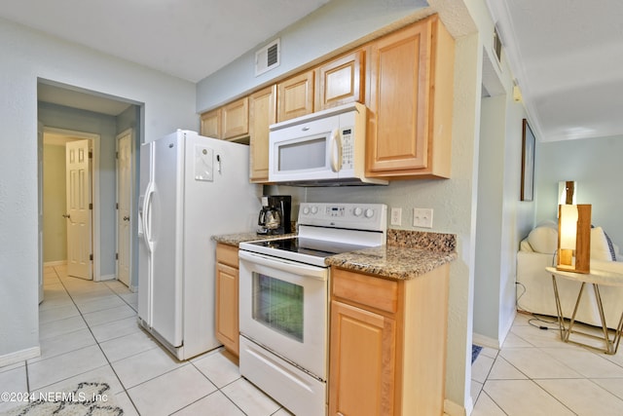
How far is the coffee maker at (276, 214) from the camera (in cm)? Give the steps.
Opposite edges: (274, 195), (274, 234)
Physical size ≈ 33.0 cm
Size in pixels = 234 - 195 = 39 px
Focal length ≈ 280 px
Depth = focal length * physical size / size in pixels = 280 * 33.0 / 39 = 236.9 cm
